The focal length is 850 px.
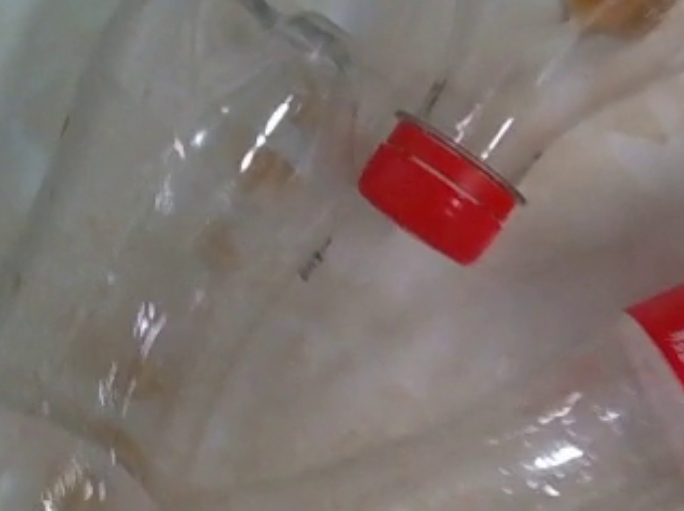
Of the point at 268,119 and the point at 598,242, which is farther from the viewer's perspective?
the point at 598,242

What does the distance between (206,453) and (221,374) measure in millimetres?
21

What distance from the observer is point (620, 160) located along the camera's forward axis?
0.651 feet

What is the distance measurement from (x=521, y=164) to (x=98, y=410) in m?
0.106

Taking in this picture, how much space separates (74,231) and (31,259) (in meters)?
0.014

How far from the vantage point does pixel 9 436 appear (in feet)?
0.581

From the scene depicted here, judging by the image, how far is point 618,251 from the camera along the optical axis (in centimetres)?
19.7

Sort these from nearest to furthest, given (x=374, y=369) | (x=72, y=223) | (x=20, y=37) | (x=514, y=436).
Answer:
(x=514, y=436), (x=72, y=223), (x=374, y=369), (x=20, y=37)

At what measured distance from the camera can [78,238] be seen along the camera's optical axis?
0.187m

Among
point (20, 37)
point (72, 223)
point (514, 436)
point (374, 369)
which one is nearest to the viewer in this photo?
point (514, 436)

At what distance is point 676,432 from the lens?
5.47 inches

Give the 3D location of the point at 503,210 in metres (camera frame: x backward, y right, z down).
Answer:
(-0.171, 0.033, -0.009)

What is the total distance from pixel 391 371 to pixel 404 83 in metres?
0.071

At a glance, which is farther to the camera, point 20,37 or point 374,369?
point 20,37

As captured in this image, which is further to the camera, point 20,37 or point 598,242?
point 20,37

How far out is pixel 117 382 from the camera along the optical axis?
0.198 metres

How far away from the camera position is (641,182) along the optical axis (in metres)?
0.197

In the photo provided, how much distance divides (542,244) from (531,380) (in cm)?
3.4

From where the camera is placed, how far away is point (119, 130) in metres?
0.183

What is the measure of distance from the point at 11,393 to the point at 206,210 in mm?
54

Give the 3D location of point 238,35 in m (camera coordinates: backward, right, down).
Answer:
(-0.176, -0.020, -0.044)

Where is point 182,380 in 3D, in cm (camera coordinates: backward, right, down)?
(-21.4, -3.9, 3.1)

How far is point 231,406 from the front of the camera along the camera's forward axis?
0.219 meters
